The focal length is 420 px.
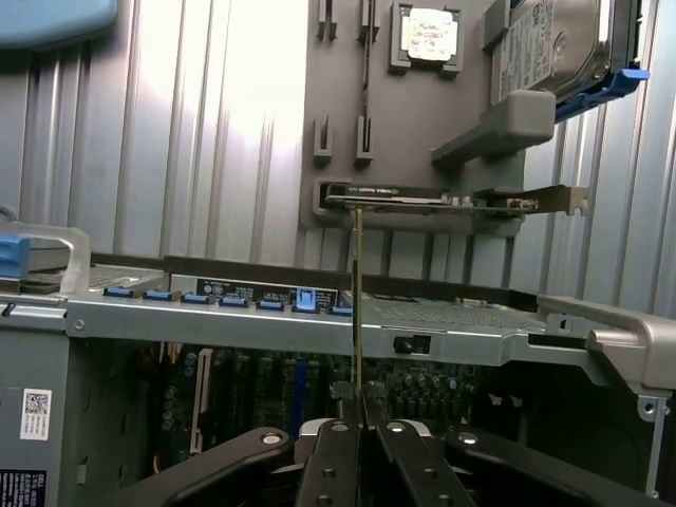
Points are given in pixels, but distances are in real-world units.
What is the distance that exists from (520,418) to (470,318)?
17.4 centimetres

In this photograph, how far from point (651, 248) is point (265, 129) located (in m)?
0.393

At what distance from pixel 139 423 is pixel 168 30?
1.075ft

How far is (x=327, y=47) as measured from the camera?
14.26 inches

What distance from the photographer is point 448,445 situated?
9.7 cm

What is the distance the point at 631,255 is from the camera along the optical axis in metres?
0.409

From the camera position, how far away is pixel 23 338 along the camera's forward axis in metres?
0.201

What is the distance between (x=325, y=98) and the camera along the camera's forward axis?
36.3 centimetres

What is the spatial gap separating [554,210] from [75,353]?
1.007 ft

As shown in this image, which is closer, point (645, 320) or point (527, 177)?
point (645, 320)

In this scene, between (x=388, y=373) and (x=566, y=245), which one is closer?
(x=388, y=373)

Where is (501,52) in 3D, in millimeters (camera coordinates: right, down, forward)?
(142, -179, 356)

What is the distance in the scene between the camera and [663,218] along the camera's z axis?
1.346ft

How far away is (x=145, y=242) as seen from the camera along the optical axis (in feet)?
1.175

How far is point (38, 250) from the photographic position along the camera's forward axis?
0.288 meters

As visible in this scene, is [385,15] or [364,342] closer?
[364,342]

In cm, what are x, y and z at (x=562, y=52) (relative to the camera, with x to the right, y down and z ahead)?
(15.0, -13.7, 27.4)

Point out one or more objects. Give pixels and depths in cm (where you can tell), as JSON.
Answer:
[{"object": "ram", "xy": [356, 306]}, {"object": "case wall", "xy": [317, 315], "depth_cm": 22.8}]
